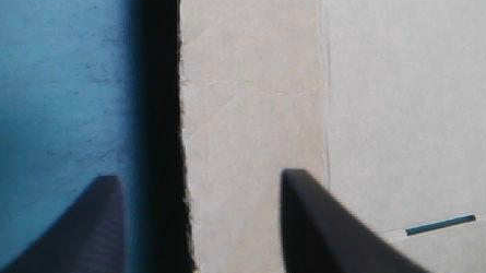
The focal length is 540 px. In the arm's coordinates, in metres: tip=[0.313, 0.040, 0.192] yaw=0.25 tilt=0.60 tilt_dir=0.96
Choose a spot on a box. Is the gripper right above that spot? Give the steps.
Box: pixel (398, 54)
Where the gripper would land: (72, 153)
Offset right in the picture ~ 0.187 m
Offset up in the picture ~ 0.040 m
Picture right, in the arm's axes = (cos(yaw), sin(yaw)) = (cos(0.25), sin(0.25)) = (0.969, 0.247)
Picture up, in the arm's axes = (-sin(yaw), cos(yaw)) = (-0.247, 0.969)
Move = offset right * picture right + offset up * picture up = 0.187 * (0.969, 0.247) + 0.040 * (-0.247, 0.969) = (0.171, 0.085) m
Target = tip + move = (0.313, 0.040) + (0.171, 0.085) = (0.484, 0.125) m
Length of the move = sqrt(0.171**2 + 0.085**2) = 0.191 m
Lined up (within 0.02 m)? 0.191 >= 0.02, so no
